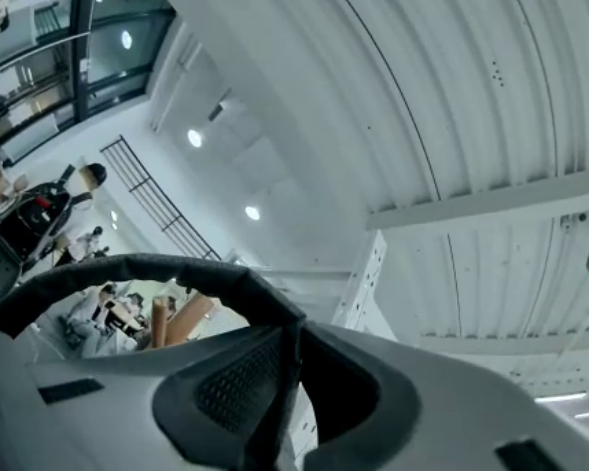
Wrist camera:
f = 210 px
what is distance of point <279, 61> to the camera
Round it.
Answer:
Looks like 93 cm.
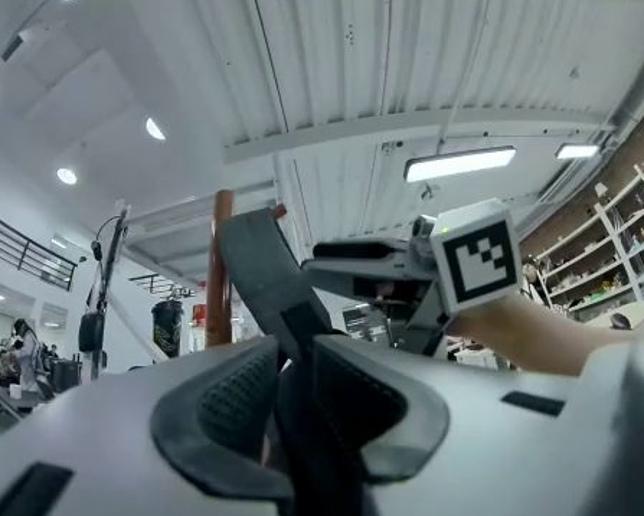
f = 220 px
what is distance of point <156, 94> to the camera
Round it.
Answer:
Looks like 72 cm.
